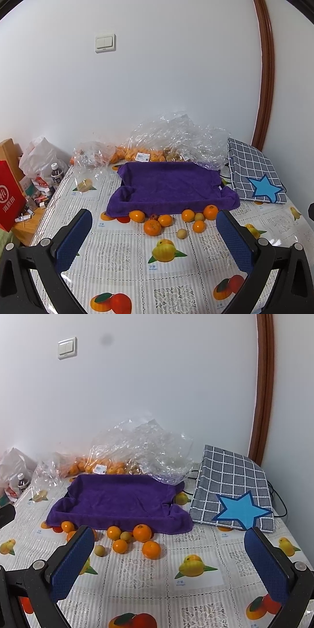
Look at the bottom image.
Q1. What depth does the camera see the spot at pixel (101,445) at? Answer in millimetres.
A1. Approximately 684 millimetres

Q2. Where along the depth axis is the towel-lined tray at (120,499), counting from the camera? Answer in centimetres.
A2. Approximately 52.6 centimetres

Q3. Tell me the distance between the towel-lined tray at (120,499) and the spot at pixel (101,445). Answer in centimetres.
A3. Approximately 27.0 centimetres

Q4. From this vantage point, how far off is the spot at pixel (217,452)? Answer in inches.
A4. Approximately 24.3 inches

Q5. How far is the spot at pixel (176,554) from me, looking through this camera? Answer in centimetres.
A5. Approximately 35.5 centimetres

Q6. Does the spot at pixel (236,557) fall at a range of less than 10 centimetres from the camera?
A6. No

